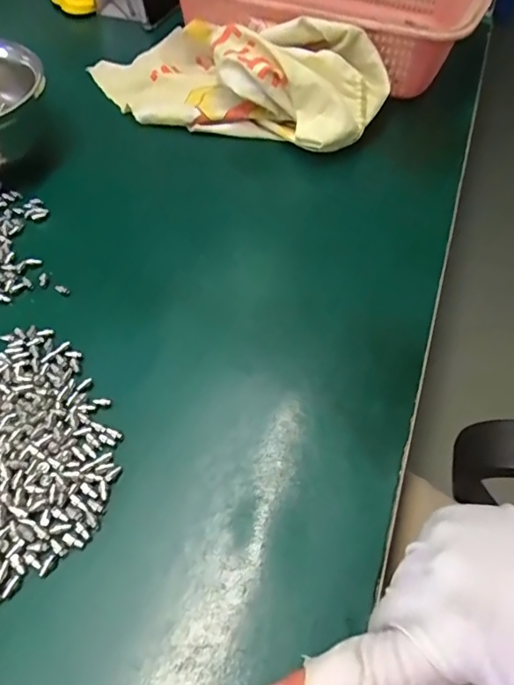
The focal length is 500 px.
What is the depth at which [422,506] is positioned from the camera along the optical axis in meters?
0.508

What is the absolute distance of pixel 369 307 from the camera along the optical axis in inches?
22.08

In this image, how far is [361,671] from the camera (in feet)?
0.594

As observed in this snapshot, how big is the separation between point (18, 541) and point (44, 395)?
0.255 feet

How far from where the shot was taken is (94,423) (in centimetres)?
27.4

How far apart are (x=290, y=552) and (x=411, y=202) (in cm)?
37.1

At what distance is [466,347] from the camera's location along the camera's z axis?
1.773ft

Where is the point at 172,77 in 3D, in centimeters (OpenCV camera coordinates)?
(-8.1, -25.3, 47.8)

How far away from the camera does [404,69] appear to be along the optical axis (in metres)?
0.438

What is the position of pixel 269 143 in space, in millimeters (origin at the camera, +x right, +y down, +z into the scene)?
(11, -173, 436)

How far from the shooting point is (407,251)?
1.678 feet

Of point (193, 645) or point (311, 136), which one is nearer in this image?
point (193, 645)

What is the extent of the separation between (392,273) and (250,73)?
0.245 meters

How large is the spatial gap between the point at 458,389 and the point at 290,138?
13.52 inches

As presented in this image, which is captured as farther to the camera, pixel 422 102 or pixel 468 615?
pixel 422 102

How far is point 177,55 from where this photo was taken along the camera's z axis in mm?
495

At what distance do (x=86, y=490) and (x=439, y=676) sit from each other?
0.175m

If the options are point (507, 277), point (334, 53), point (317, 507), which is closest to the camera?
point (317, 507)

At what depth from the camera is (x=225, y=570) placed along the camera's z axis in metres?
0.236

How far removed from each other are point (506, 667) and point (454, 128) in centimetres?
49.5

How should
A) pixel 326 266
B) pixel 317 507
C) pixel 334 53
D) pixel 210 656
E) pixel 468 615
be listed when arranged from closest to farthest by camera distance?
pixel 468 615, pixel 210 656, pixel 317 507, pixel 334 53, pixel 326 266

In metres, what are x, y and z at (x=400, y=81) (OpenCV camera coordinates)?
(0.130, -0.237, 0.455)

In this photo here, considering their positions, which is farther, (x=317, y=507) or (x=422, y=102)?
(x=422, y=102)
